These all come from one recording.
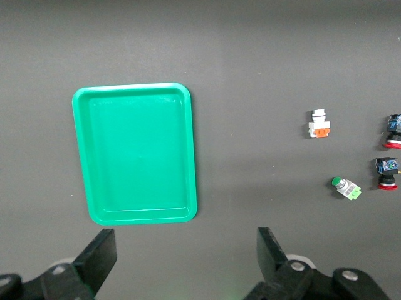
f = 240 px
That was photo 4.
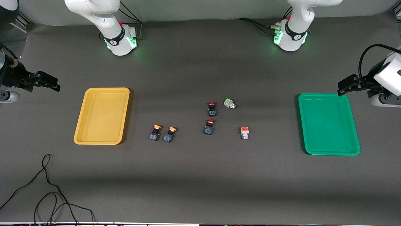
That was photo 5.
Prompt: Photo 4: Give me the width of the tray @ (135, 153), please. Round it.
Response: 27 cm

